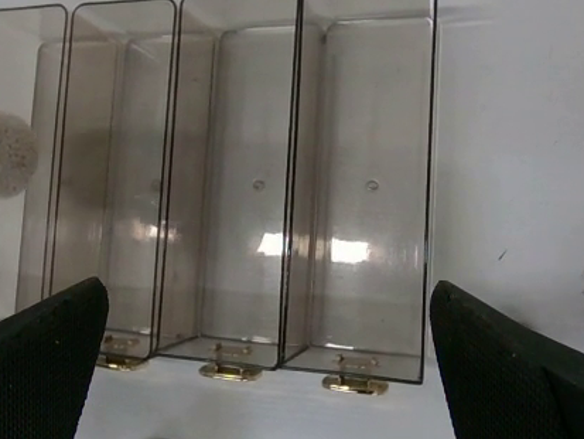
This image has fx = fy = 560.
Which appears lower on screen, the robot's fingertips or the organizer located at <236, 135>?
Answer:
The robot's fingertips are lower in the photo.
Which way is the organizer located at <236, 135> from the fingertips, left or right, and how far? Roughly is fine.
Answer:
About 3 centimeters to the left, I think.
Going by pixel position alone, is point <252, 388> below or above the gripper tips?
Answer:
Point <252, 388> appears below the gripper tips in the photo.
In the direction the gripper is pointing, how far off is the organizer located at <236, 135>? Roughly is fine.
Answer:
Around 22 centimeters forward.
